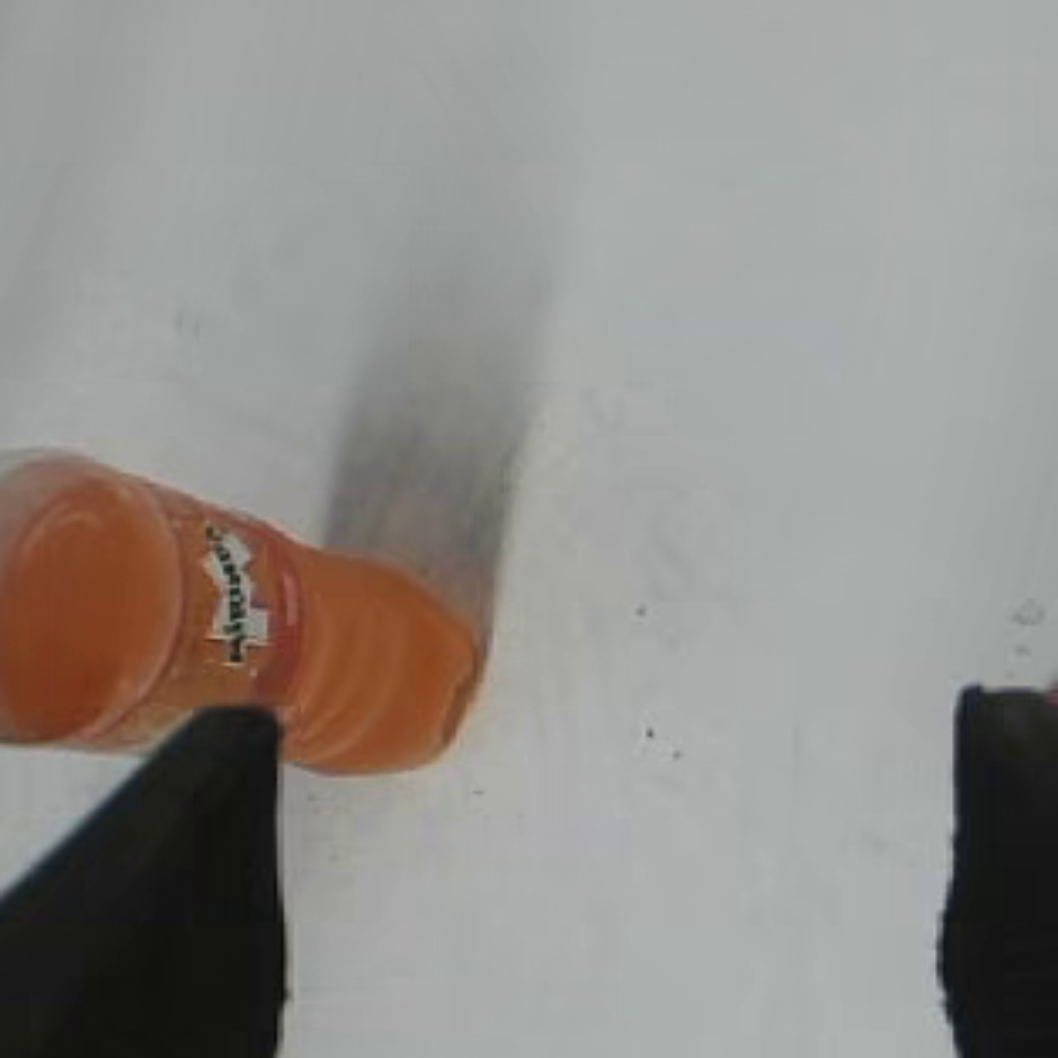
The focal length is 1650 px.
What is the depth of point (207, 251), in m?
0.553
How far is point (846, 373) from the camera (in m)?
0.484
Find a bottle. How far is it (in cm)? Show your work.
Location: (59, 596)
Endpoints: (110, 747), (135, 478)
Span in pixels = sqrt((135 - 110)**2 + (747 - 478)**2) = 270 px
True span ~ 5.6 cm
Depth = focal length * true span / span in pixels = 1650 * 5.6 / 270 = 34.2 cm
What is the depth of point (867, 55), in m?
0.501
